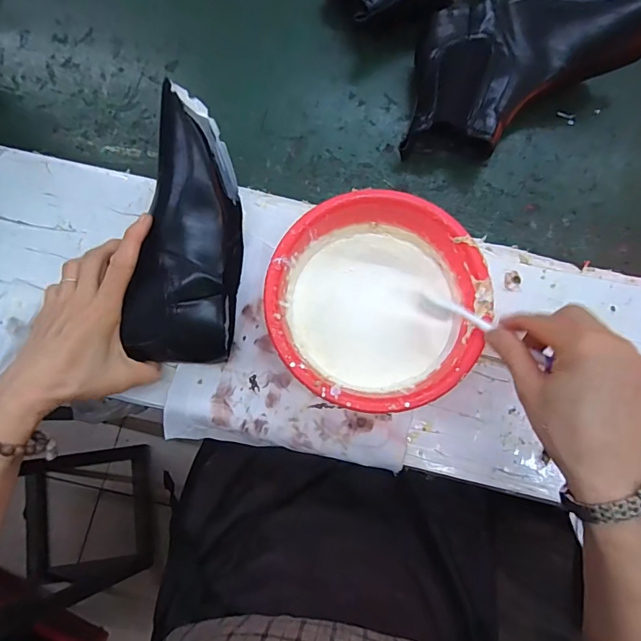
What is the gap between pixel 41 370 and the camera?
33.6cm

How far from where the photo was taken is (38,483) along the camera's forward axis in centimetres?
108.6

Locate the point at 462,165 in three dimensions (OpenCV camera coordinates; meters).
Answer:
(0.168, -0.183, 0.513)

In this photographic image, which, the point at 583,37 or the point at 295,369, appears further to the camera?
the point at 583,37

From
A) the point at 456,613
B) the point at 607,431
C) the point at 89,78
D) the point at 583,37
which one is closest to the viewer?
the point at 607,431

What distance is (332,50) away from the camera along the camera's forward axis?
55.5 centimetres

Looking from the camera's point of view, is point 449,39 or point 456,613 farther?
point 449,39

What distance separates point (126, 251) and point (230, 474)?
27.0 cm

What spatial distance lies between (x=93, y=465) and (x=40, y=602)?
32.6 centimetres

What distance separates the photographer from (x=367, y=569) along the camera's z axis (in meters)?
0.380

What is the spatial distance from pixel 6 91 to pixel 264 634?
0.652m

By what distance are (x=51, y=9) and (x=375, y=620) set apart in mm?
791

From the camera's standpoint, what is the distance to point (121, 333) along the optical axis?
0.378 meters

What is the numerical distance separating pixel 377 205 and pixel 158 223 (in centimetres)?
19.5

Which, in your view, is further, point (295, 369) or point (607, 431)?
point (295, 369)

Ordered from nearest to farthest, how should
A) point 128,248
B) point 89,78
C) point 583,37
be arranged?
point 128,248, point 583,37, point 89,78

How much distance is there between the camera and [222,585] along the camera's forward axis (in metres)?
0.375

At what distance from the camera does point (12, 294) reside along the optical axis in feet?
1.407

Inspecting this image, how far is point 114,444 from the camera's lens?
1144 mm

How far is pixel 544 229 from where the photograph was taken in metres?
0.494

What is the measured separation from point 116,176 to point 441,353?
386 mm

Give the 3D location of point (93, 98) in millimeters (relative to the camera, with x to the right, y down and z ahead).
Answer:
(-278, -272, 536)

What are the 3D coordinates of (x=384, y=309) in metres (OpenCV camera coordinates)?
(0.063, -0.011, 0.424)
